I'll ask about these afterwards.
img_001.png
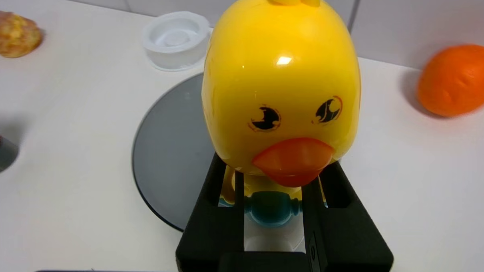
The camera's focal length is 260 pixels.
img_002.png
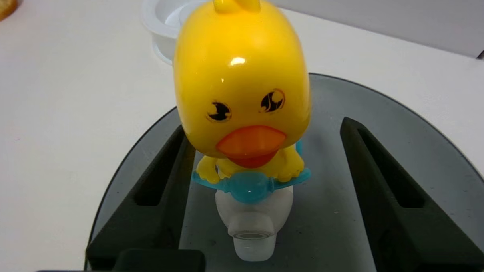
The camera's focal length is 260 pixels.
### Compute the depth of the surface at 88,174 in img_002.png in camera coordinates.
Approx. 8.4 inches.

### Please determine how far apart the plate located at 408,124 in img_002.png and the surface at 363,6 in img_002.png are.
Approx. 5.5 inches.

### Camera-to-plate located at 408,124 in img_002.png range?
Approx. 7.5 inches.

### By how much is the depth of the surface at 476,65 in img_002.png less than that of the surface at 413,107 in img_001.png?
3.7 inches.

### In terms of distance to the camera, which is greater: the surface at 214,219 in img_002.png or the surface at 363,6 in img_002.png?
The surface at 363,6 in img_002.png.

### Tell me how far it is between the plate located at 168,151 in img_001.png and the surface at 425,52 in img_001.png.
Approx. 14.4 inches.

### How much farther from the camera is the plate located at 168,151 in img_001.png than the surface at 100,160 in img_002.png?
3.4 inches.

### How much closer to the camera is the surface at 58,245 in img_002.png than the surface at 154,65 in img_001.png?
10.0 inches.

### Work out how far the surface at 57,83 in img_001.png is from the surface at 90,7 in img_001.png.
Approx. 10.5 inches.

